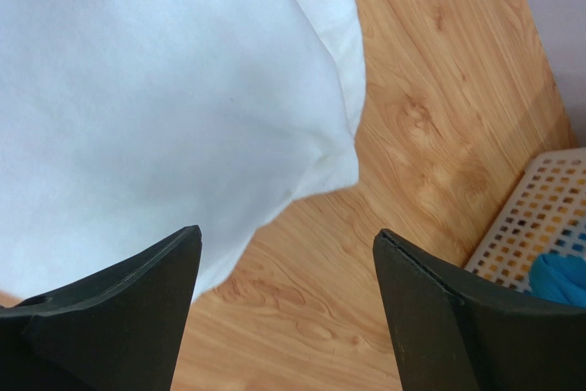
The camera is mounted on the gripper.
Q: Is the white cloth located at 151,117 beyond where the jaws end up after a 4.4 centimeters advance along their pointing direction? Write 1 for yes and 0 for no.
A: 1
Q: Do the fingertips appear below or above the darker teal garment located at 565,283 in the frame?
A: above
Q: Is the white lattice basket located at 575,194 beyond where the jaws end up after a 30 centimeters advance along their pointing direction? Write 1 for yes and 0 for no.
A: 0
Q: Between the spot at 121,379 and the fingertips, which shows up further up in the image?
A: the fingertips
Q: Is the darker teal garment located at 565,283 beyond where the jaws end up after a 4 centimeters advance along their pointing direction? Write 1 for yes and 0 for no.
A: 0
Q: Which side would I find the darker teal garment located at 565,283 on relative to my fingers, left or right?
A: right
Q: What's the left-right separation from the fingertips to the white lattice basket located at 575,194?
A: right 25.7 centimeters
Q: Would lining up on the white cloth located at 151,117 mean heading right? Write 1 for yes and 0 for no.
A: 0
